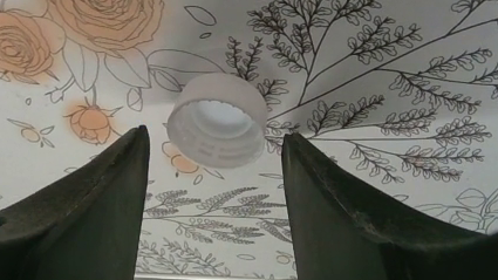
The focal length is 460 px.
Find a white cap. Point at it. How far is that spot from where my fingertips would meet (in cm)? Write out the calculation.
Where the fingertips would meet: at (214, 139), depth: about 14.9 cm
White cap: at (216, 123), depth: about 15.5 cm
Forward = object depth - fingertip depth = 15.5 - 14.9 = 0.6 cm
Right of the fingertips: about 0.0 cm
Down from the fingertips: about -0.5 cm
Total distance = sqrt(forward^2 + right^2 + down^2) = sqrt(0.6^2 + 0.0^2 + (-0.5)^2) = 0.8 cm
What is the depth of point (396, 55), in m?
0.130
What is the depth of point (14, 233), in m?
0.065
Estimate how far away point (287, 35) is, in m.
0.133
